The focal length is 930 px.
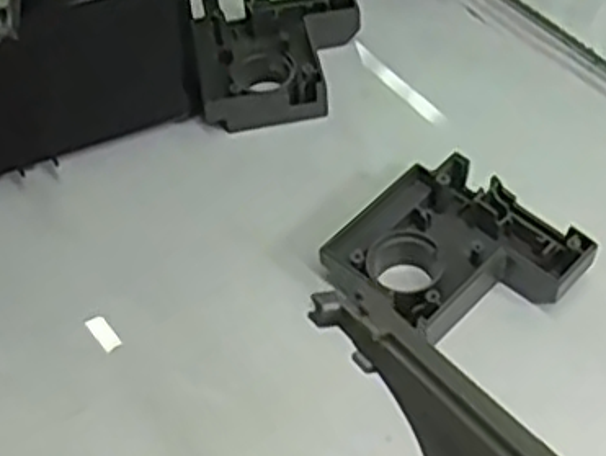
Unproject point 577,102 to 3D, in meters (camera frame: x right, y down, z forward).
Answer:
(0.130, -0.059, 0.441)

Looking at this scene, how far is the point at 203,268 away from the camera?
39.5 cm

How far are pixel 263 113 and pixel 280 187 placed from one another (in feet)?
0.141

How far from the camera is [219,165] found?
0.432 meters

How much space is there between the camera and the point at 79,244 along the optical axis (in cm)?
40.7

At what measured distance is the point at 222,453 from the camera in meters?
0.350

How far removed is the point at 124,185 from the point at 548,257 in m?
0.192

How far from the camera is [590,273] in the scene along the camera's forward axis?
0.376 metres

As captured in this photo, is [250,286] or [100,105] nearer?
[250,286]

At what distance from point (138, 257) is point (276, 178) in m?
0.072

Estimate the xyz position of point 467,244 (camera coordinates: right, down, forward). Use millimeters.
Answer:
(70, 7, 396)

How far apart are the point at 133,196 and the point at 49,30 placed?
8.0cm

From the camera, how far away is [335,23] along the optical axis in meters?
0.469

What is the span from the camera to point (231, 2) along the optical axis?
1.585 ft

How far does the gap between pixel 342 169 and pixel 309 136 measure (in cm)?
2.9

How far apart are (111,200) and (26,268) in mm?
49

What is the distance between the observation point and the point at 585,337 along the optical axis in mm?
363

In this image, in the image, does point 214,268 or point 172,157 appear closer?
point 214,268

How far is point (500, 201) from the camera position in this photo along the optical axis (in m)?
0.387

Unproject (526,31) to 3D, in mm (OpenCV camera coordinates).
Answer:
(114, -99, 479)
